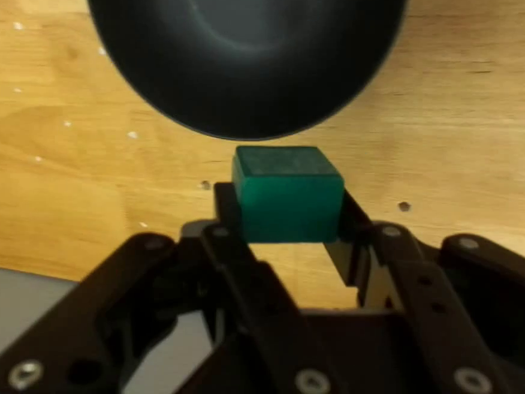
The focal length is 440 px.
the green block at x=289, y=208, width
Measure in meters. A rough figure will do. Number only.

0.03

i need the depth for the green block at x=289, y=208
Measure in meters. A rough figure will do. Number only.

0.14

